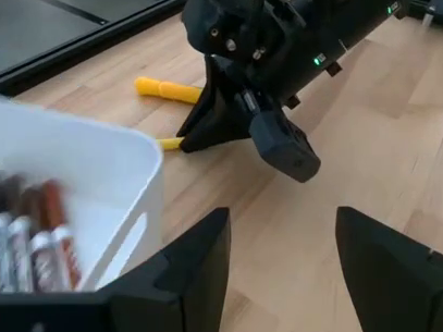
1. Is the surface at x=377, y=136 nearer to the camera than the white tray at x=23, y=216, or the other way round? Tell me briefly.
The white tray at x=23, y=216 is nearer the lens.
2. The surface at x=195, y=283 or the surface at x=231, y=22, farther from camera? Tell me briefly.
The surface at x=231, y=22 is further away.
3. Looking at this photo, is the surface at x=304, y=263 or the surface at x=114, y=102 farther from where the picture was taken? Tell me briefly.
The surface at x=114, y=102 sits farther back.
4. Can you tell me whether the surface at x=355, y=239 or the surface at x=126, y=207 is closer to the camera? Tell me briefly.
the surface at x=355, y=239
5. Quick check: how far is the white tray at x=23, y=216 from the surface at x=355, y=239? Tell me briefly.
Approximately 0.247 m.
